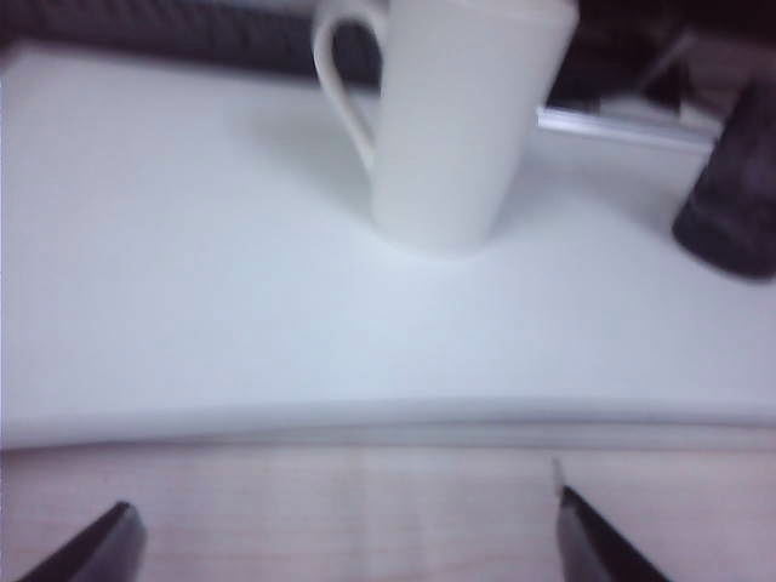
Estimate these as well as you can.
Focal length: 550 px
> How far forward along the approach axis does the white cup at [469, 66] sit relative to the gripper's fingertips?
around 18.2 cm
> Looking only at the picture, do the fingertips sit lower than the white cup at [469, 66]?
yes
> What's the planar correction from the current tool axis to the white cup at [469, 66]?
right by 3.7 cm, then up by 5.0 cm
